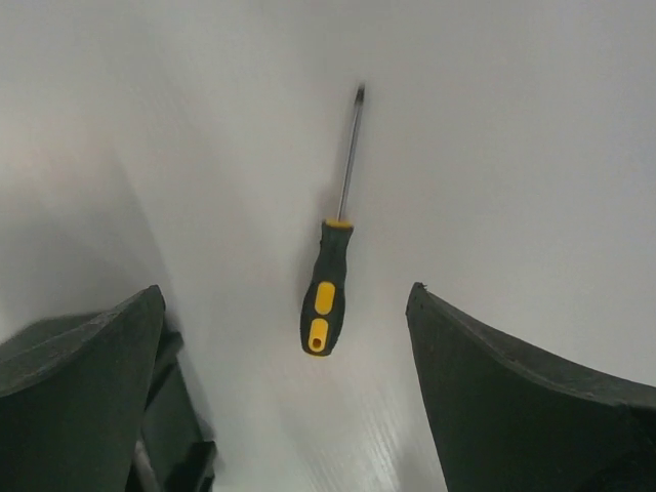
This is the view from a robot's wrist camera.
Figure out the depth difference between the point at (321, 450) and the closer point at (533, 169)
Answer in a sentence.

Seen from the camera, the point at (321, 450) lies further off than the point at (533, 169) by about 0.055 m.

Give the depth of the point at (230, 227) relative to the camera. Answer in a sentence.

Relative to the camera, the point at (230, 227) sits at a depth of 0.280 m.

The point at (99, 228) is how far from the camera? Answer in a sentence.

The z-distance from the camera to the point at (99, 228) is 0.284 m.

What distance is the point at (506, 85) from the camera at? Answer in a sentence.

The distance from the camera to the point at (506, 85) is 0.256 m.

